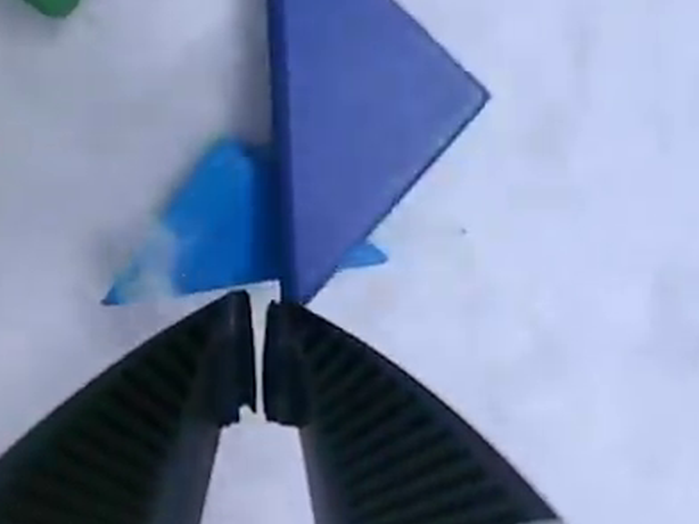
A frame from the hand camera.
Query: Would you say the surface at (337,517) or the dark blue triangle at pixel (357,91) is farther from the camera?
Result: The dark blue triangle at pixel (357,91).
